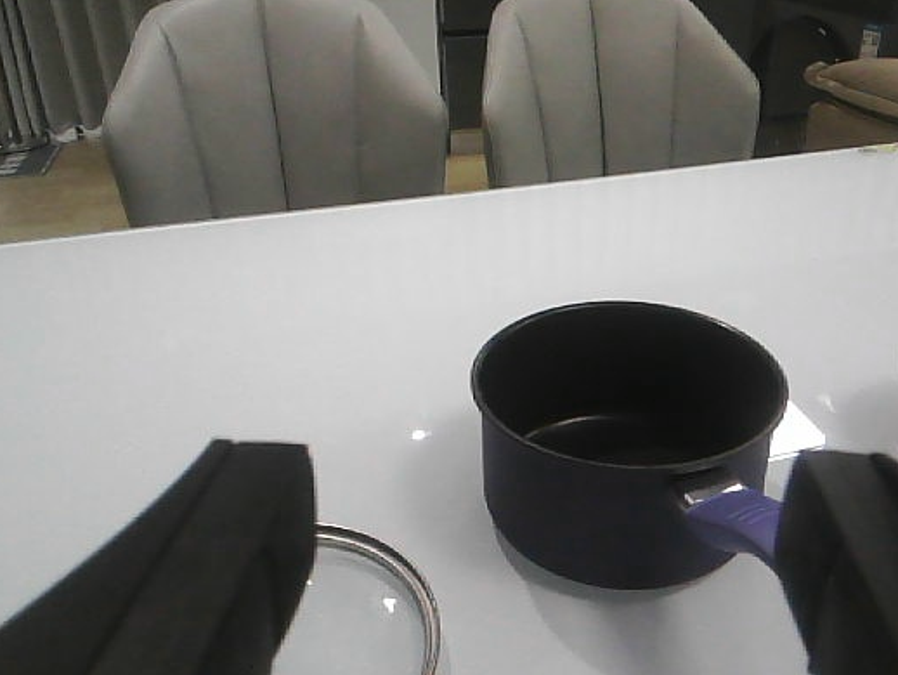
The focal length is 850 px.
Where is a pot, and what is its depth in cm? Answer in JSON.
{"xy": [626, 412], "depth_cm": 55.1}
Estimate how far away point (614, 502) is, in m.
0.401
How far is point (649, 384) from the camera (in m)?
0.538
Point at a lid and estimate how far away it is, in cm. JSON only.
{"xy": [354, 672], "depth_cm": 39.6}
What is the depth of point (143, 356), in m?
0.647
